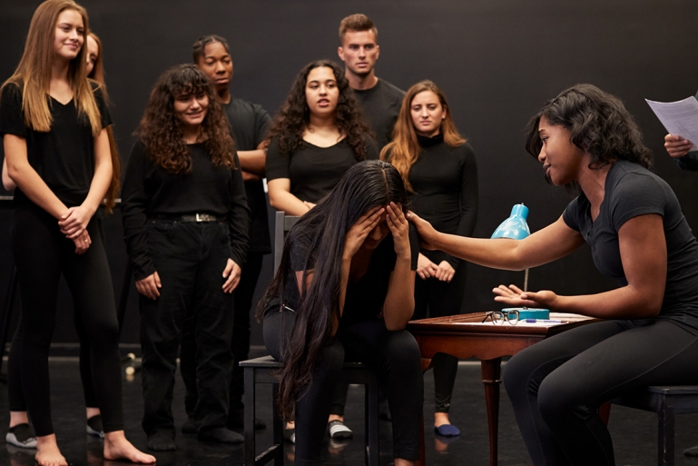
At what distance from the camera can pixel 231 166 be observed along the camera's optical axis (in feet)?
12.5

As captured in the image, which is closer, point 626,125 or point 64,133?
point 626,125

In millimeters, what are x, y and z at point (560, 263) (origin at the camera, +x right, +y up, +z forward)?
(1420, -207, 6143)

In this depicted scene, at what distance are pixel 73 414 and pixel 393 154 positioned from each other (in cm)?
197

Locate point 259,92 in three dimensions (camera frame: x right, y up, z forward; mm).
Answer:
(-615, 965, 6391)

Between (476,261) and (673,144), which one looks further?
(673,144)

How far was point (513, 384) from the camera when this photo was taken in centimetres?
242

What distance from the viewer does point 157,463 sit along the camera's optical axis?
11.2ft

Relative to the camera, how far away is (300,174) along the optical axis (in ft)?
12.4

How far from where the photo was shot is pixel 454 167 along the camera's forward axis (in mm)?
4053

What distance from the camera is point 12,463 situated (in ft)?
11.3

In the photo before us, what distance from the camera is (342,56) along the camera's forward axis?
4.29m

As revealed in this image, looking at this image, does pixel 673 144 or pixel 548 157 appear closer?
pixel 548 157

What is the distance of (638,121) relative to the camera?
5.97 metres

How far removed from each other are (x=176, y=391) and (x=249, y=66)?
2385mm

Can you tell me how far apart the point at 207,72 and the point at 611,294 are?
2540 mm

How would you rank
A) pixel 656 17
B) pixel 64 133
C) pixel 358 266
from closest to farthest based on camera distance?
pixel 358 266, pixel 64 133, pixel 656 17

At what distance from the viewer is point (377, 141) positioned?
4162mm

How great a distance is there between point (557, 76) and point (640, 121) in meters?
0.62

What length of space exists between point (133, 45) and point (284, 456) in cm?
385

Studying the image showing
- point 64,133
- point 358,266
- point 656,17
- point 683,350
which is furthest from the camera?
point 656,17

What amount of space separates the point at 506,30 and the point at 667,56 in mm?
1075

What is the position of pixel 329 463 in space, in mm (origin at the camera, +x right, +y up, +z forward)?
(-74, -855, 3396)
